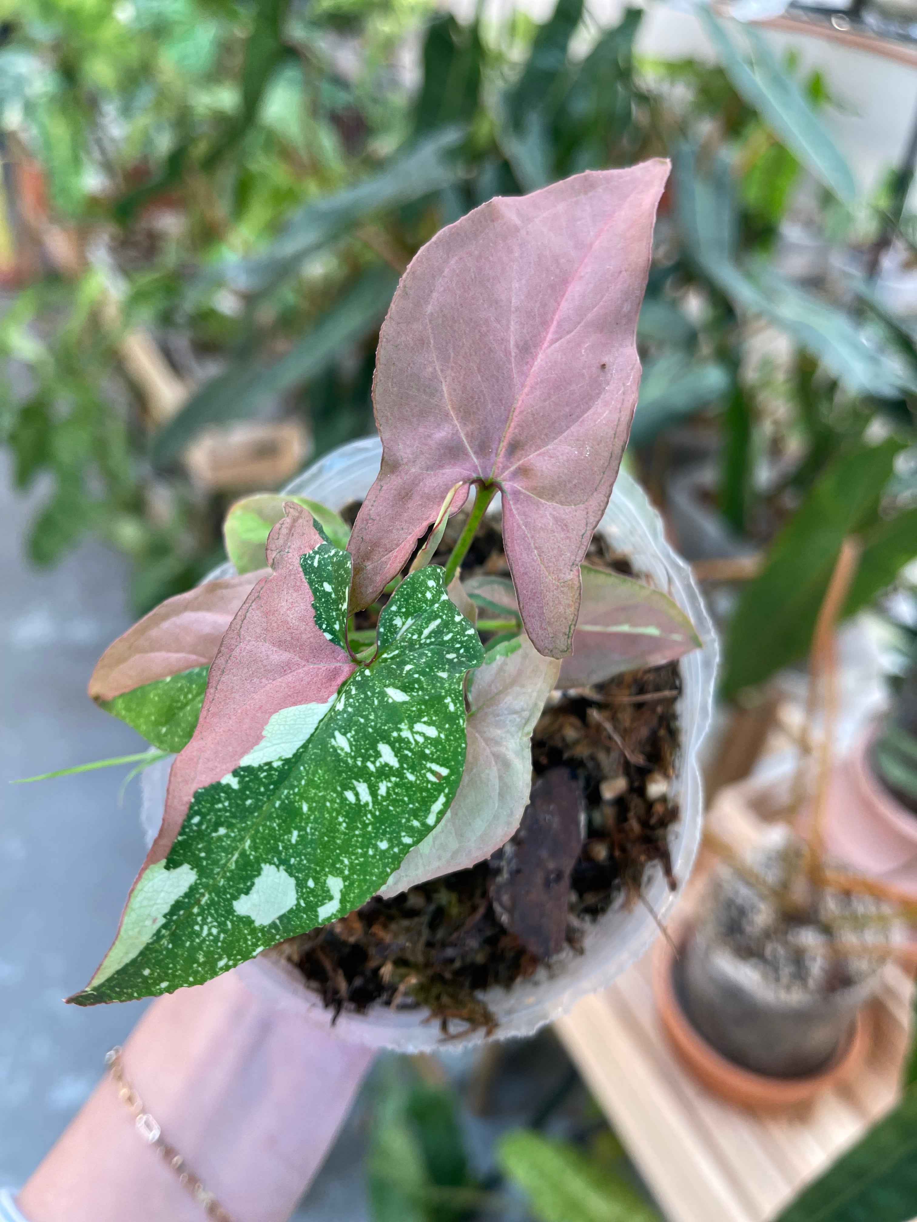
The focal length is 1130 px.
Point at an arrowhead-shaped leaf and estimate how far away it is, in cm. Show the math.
Location: (297, 770)
Endpoints: (154, 994), (426, 568)
Apparent size = √((426 - 154)² + (994 - 568)²) = 505 px
Physical size ≈ 9.2 cm
Depth = focal length × physical size / apparent size = 1130 × 9.2 / 505 = 20.6 cm
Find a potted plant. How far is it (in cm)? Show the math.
Location: (407, 675)
Endpoints: (316, 1017), (603, 174)
Apparent size = √((603 - 316)² + (1017 - 174)²) = 891 px
Physical size ≈ 17.4 cm
Depth = focal length × physical size / apparent size = 1130 × 17.4 / 891 = 22.1 cm
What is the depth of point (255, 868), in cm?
20.4
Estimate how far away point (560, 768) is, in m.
0.26
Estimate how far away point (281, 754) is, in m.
0.21
